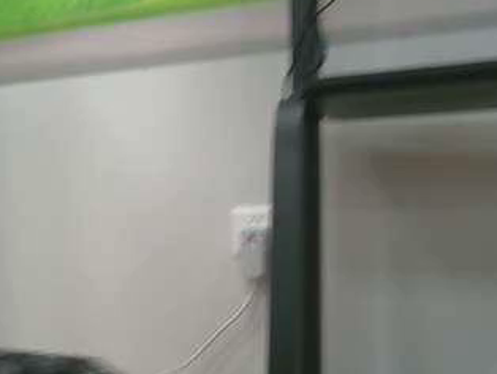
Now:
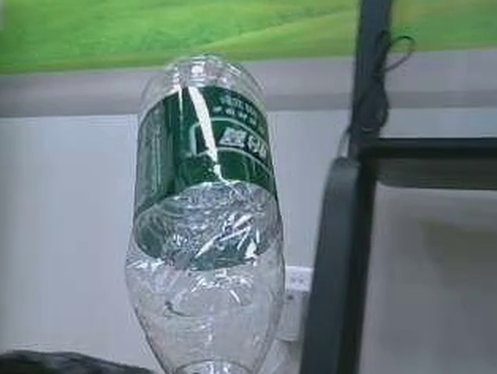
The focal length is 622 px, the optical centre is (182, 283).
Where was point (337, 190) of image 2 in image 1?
[285, 131]
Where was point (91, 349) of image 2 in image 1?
[68, 309]
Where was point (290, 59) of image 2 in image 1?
[227, 7]
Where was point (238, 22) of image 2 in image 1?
out of view
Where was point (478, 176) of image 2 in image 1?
[413, 104]
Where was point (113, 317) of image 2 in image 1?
[85, 276]
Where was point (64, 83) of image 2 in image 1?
[7, 51]
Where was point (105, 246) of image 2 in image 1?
[69, 209]
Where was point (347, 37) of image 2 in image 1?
out of view
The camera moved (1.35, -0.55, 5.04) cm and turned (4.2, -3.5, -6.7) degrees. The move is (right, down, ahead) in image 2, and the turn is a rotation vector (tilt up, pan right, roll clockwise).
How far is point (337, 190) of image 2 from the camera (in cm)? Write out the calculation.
Match in image 1: (285, 131)
Lens distortion: small
Without the rotation = (285, 131) rotated by (-4.2, 3.5, 6.7) degrees = (337, 192)
Shift in y = 192 - 190 = 2 px, too small to triangulate
Depth by eye ~ 75.0 cm
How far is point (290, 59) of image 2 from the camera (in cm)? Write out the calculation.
Match in image 1: (227, 7)
Lens distortion: small
Without the rotation = (227, 7) rotated by (-4.2, 3.5, 6.7) degrees = (292, 67)
Shift in y = 67 - 59 = 8 px, too small to triangulate
Depth by eye ~ 101.2 cm
